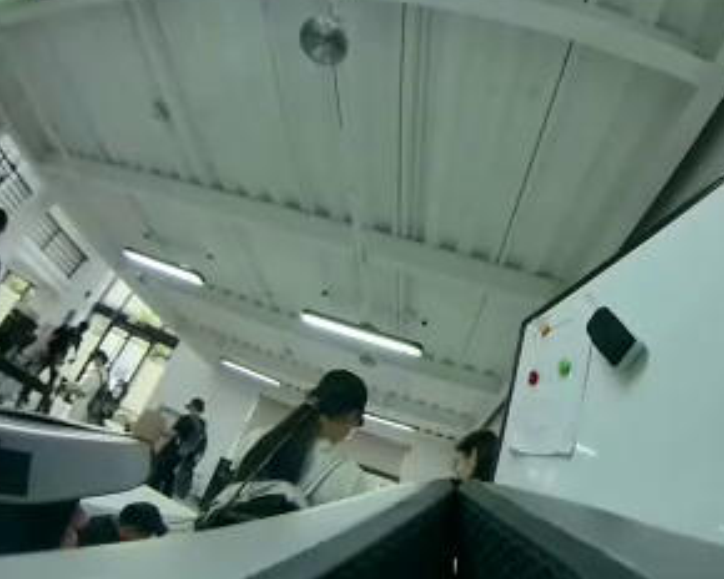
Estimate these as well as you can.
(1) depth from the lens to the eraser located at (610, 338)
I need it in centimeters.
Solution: The depth is 44.7 centimeters.
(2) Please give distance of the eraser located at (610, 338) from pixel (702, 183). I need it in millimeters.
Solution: roughly 1291 millimeters
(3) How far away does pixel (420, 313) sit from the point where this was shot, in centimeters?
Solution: It's about 333.0 centimeters away.
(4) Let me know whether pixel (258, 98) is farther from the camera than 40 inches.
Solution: yes
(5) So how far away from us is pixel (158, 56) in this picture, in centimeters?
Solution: Roughly 214.5 centimeters from the viewpoint.
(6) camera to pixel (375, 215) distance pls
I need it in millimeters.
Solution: I'd say 2561 millimeters.
